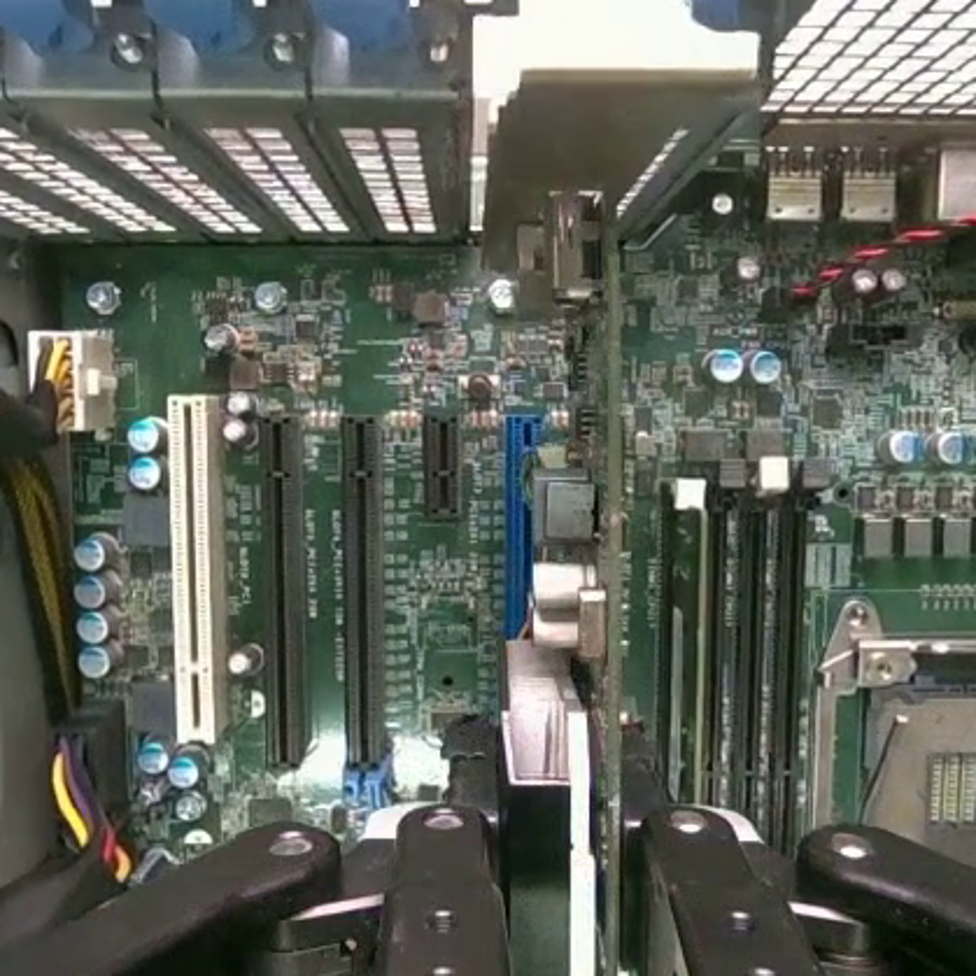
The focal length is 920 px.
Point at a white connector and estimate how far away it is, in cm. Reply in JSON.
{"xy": [194, 415], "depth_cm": 21.8}
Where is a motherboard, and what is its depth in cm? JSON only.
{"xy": [881, 471], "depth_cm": 23.7}
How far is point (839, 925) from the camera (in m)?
0.096
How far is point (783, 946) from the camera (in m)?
0.080
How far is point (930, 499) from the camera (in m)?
0.237
